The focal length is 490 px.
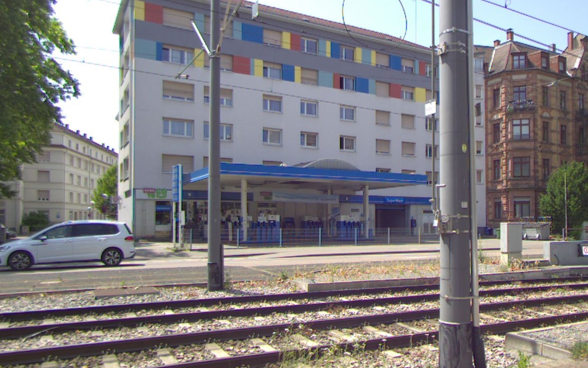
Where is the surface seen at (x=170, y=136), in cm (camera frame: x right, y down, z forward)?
(-962, -353, 4022)

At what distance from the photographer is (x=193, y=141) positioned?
40944 mm

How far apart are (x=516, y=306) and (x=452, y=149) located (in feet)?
19.8

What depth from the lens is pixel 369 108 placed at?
159 feet

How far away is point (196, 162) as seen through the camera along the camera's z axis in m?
41.0

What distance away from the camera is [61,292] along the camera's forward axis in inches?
422

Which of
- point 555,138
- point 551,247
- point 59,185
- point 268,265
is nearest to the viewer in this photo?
point 268,265

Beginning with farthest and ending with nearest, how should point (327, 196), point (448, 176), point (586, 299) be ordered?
point (327, 196), point (586, 299), point (448, 176)

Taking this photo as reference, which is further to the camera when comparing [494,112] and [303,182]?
[494,112]

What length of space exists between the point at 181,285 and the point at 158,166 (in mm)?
29599

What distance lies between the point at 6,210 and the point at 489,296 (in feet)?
250

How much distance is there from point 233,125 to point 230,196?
5730mm

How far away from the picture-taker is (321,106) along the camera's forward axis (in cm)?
4606

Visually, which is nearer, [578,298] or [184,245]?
[578,298]

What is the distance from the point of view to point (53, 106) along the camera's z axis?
37033 mm

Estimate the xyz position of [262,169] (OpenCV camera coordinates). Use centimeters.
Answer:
(-192, -86, 3136)

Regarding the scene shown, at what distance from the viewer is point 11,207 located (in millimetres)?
72870

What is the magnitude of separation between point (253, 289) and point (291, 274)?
2.17 metres

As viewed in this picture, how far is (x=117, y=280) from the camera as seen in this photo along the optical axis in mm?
11602

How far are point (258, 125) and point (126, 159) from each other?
35.7ft

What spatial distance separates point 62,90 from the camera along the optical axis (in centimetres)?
3641

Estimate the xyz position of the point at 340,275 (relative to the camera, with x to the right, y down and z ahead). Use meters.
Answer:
(1.20, 2.24, 12.29)

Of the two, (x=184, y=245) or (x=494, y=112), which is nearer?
(x=184, y=245)
